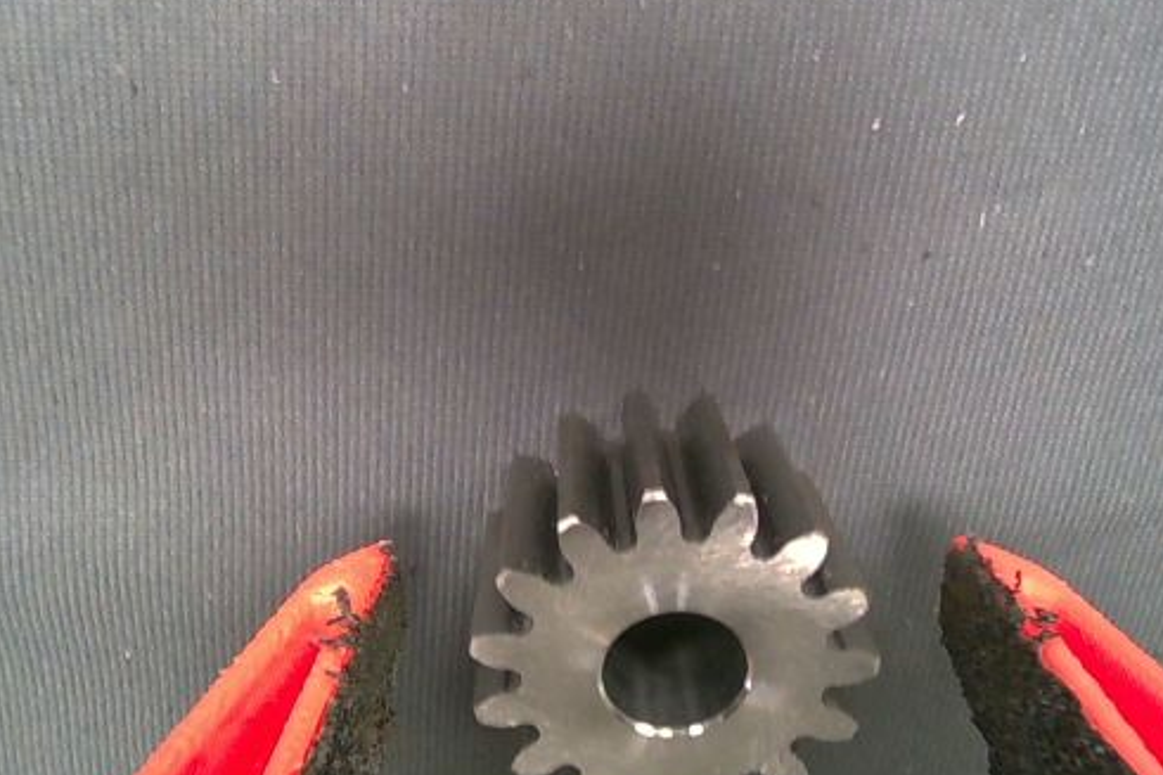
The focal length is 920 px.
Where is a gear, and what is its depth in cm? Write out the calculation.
Pixel: (673, 600)
Edges: (474, 611), (863, 611)
Apparent size = 863 - 474 = 389 px
Physical size ≈ 4.2 cm
Depth = focal length · physical size / apparent size = 920 · 4.2 / 389 = 9.9 cm
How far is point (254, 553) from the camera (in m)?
0.115
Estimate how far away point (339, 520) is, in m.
0.114
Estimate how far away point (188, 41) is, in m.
0.092
